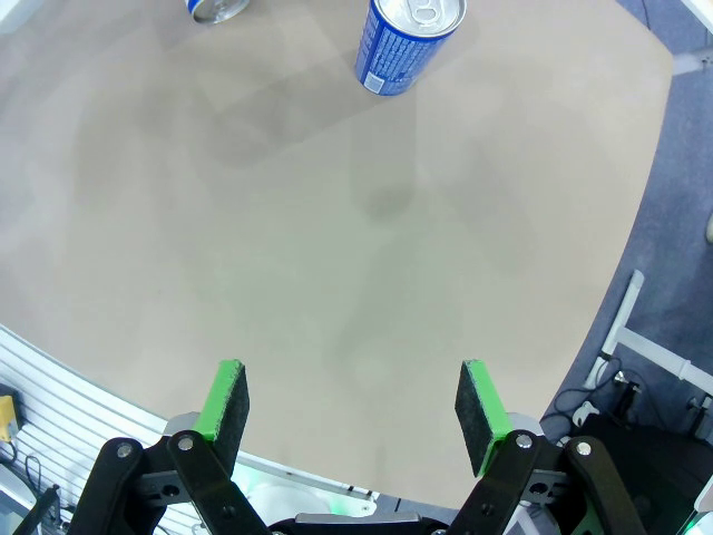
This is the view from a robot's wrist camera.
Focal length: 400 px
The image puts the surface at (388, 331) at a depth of 14 inches.
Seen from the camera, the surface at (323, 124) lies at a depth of 13 inches.
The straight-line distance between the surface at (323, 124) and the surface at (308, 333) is 7 inches.
